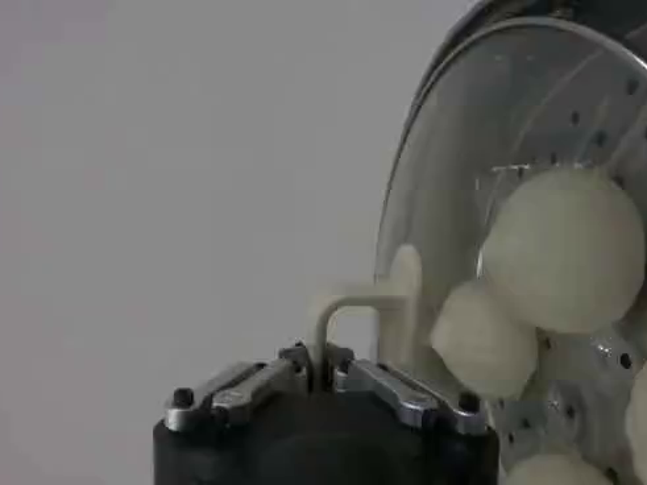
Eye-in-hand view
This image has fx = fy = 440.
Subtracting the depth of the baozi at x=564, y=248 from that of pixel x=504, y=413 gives 9cm.
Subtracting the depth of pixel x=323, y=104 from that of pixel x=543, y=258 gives -29cm.
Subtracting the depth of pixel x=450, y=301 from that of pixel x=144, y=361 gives 22cm.
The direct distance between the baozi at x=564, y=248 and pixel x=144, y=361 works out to 46cm.
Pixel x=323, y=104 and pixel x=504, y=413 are 35cm apart.
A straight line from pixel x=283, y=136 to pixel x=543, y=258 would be 35cm long.
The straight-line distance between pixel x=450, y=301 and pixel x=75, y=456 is 49cm.
